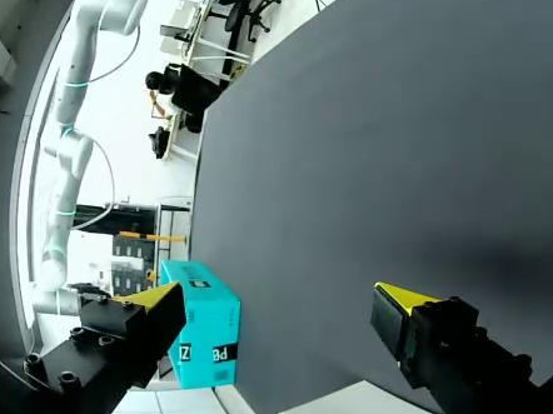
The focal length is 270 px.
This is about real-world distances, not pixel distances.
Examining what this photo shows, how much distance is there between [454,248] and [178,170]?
11.004 feet

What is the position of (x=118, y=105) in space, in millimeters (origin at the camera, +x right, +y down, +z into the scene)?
(-2046, -1263, 2773)

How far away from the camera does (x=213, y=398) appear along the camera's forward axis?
2.761 meters

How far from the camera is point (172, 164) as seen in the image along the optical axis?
3174 millimetres

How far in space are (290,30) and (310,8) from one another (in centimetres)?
32.4

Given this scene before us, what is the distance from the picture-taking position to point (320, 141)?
0.443 meters

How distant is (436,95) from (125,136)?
342.5 centimetres

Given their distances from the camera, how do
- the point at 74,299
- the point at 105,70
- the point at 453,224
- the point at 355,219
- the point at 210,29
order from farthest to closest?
the point at 210,29, the point at 105,70, the point at 74,299, the point at 355,219, the point at 453,224

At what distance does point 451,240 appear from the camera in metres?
0.236

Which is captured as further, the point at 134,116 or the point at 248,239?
the point at 134,116

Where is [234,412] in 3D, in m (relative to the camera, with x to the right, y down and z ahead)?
(-0.488, 2.409, 2.372)

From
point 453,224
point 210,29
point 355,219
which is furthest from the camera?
point 210,29

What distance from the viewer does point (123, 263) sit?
267.5 cm

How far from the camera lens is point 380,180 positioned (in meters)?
0.328

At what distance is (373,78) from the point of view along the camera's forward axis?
345 millimetres

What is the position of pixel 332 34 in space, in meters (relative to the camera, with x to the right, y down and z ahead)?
(0.110, -0.337, 0.431)

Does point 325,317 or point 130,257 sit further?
point 130,257

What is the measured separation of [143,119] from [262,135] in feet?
9.835

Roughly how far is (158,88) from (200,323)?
221.1cm

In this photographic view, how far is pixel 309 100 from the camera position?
480mm

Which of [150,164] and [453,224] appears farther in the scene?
[150,164]

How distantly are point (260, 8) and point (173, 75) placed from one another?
4.932 feet

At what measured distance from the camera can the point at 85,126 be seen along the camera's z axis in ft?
8.514
